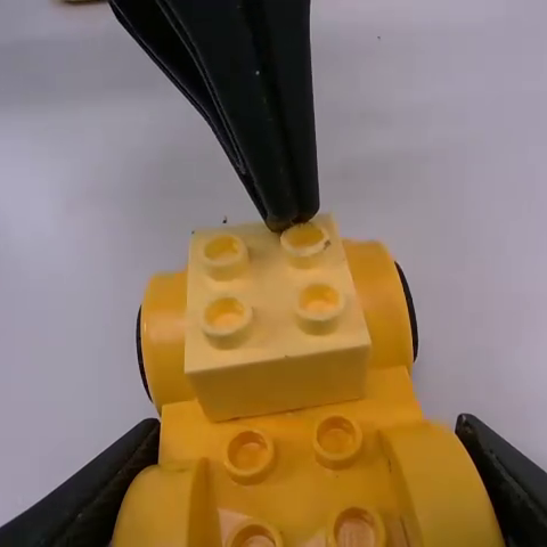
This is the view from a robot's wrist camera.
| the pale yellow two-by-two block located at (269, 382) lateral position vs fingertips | left by 0.7 cm |
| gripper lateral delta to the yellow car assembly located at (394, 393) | right by 1.7 cm |
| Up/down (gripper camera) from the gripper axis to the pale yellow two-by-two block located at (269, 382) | up |
